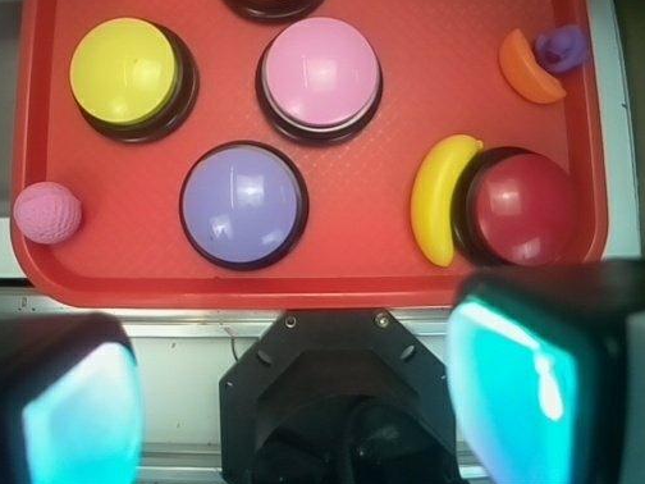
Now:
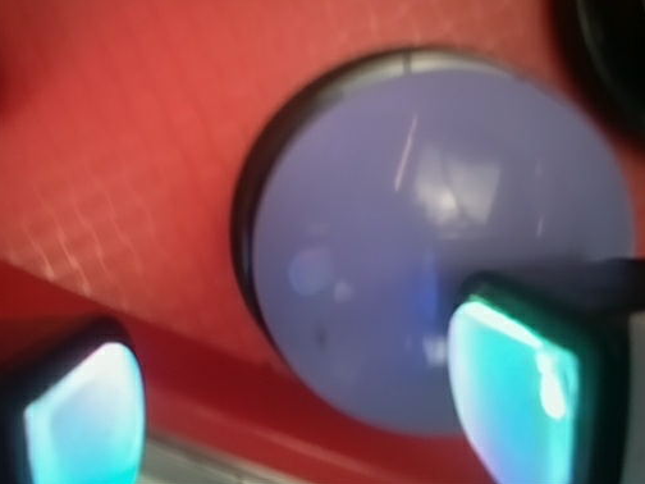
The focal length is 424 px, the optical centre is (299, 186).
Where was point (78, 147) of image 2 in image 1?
[120, 223]
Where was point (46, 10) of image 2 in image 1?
[92, 180]
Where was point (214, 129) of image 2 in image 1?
[166, 198]
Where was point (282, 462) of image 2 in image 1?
[230, 302]
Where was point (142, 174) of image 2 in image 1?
[147, 223]
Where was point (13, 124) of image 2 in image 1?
[93, 225]
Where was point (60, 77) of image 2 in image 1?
[105, 201]
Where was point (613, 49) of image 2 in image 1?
[279, 121]
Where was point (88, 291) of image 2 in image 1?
[141, 275]
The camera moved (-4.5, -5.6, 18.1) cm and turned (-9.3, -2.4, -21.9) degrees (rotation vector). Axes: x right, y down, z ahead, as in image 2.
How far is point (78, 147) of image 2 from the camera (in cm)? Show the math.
Match in image 1: (120, 223)
Lens distortion: small
With the camera's turn undone = (120, 223) rotated by (9.3, 2.4, 21.9) degrees = (150, 90)
Disparity in x = 150 - 78 = 72 px
Pixels from centre = 150 - 299 = -149 px
Depth = (focal length * move right - pixels from centre * move ahead) / disparity = (424 * (-4.5) - (-149) * 18.1) / 72 = (-1908 - (-2696.9)) / 72 = 788.9 / 72 = 11.0 cm
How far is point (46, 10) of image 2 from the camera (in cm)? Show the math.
Match in image 1: (92, 180)
Lens distortion: too large to triangulate
Estimated depth: about 10.5 cm
